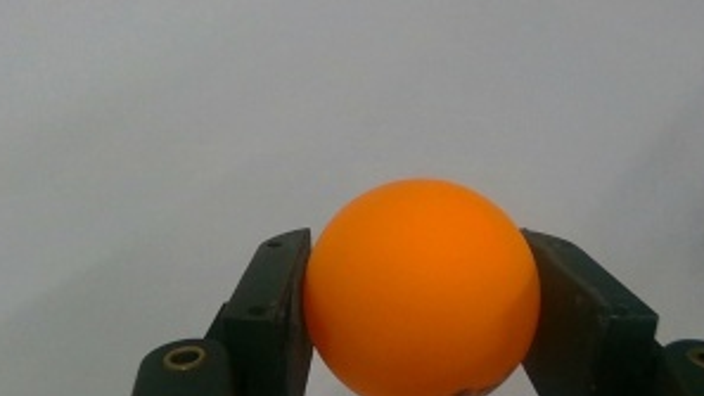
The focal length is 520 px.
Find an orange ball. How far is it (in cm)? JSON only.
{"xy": [420, 276], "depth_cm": 7.9}
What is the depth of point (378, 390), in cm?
8.5
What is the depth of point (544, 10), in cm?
28.2
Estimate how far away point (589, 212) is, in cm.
23.2
